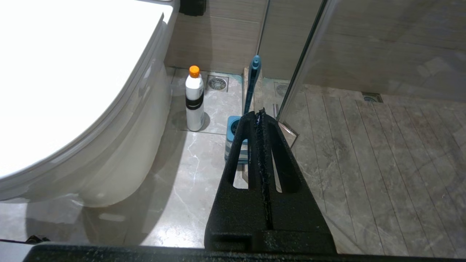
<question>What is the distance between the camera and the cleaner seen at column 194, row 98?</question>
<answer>Roughly 78 centimeters from the viewpoint.</answer>
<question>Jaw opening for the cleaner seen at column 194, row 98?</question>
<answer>Roughly 6 centimeters.</answer>
